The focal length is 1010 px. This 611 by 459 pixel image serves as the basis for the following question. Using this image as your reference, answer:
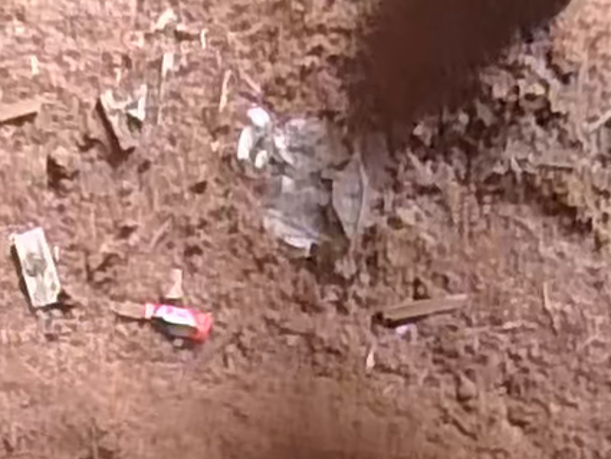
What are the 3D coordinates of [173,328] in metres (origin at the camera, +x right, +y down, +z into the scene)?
(-0.092, 0.069, 0.691)

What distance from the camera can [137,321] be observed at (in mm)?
696

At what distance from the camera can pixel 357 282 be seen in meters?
0.72

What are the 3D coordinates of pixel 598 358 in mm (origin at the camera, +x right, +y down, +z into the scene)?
(198, 90, 714)

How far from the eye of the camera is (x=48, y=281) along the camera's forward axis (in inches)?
28.09

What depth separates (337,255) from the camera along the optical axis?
72.9cm

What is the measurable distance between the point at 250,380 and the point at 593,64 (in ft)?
1.15

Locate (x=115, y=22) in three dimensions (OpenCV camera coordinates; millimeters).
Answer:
(-158, -171, 842)

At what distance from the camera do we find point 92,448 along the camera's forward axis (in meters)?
0.63

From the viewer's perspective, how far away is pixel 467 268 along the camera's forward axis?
0.74m

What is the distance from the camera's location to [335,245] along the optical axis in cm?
73.3

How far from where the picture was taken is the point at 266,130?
30.53 inches

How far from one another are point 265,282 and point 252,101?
0.15 meters

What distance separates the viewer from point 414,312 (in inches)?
28.26

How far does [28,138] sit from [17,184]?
4.4 cm

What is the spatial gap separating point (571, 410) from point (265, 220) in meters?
0.25

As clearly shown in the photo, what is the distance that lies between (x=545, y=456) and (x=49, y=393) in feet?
1.08
